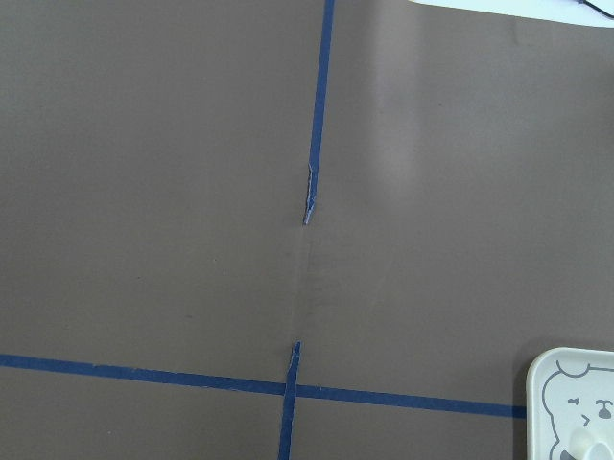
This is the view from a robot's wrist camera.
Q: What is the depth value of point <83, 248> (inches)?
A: Approx. 15.7 inches
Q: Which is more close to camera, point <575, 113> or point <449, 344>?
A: Point <449, 344>
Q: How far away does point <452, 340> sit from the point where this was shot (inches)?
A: Approx. 15.7 inches
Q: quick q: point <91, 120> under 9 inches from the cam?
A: No
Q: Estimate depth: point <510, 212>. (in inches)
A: Approx. 16.9 inches
